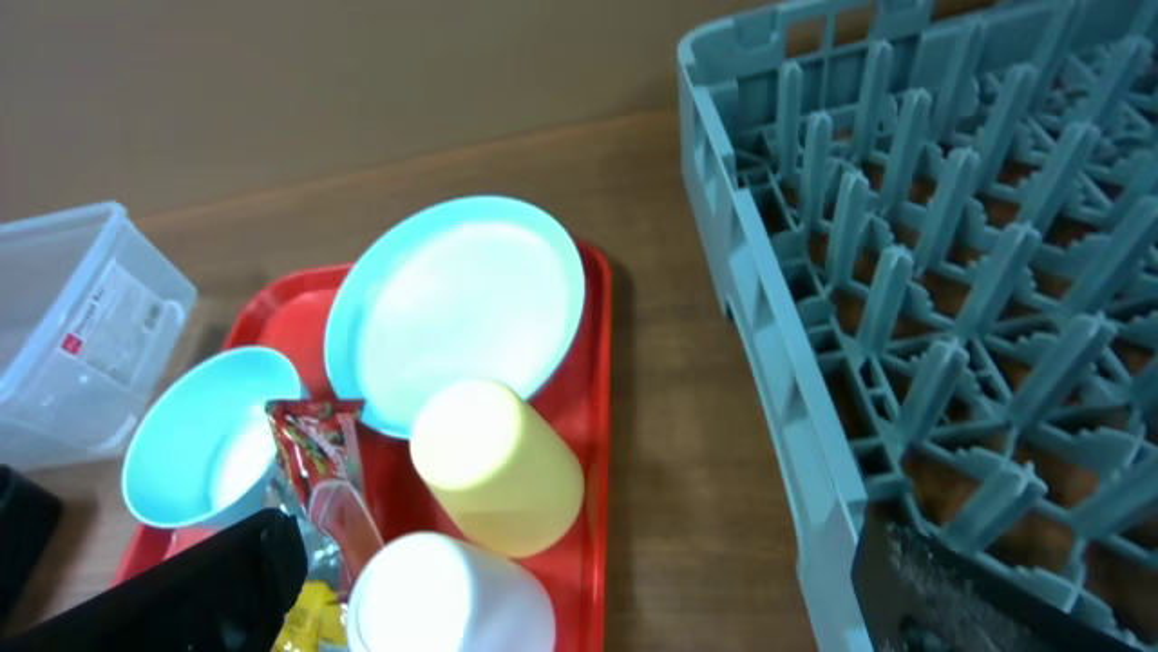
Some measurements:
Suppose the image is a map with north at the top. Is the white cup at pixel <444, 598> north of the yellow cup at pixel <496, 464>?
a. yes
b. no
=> b.
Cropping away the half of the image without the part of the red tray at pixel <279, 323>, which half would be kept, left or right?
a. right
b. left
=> b.
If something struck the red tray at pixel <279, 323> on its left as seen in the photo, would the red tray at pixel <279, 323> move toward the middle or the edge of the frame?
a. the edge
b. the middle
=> b.
